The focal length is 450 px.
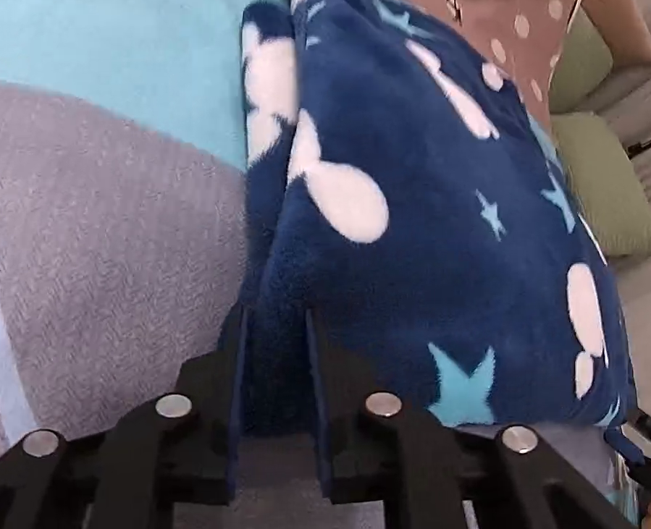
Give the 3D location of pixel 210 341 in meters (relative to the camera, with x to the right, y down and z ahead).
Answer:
(-0.036, 0.025, 0.135)

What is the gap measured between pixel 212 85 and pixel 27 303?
0.413ft

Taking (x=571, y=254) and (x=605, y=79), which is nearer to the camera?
(x=571, y=254)

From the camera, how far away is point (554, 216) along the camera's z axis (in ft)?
0.838

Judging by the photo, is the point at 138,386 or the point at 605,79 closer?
the point at 138,386

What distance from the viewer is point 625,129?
132.1cm

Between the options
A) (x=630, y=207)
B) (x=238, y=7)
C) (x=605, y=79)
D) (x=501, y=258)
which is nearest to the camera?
(x=501, y=258)

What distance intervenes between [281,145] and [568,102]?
1.555 metres

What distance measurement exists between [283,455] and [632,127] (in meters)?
1.720

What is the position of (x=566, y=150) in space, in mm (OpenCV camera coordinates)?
(769, -329, 1222)

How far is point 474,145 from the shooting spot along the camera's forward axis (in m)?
0.216

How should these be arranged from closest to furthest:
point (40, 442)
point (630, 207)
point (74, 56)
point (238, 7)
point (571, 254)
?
point (40, 442)
point (74, 56)
point (238, 7)
point (571, 254)
point (630, 207)

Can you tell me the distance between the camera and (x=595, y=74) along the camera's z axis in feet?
4.239

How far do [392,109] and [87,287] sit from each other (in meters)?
0.134

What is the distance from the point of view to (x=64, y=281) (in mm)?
111

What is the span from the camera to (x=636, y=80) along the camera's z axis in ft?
4.204

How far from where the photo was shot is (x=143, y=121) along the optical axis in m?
0.150

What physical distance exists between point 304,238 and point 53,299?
0.077m

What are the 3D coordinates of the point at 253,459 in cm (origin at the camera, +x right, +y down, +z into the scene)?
(-2.1, 6.2, 12.9)

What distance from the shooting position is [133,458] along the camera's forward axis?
0.212ft

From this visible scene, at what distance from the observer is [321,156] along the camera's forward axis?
0.151 m

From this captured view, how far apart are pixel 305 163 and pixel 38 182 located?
0.089 metres
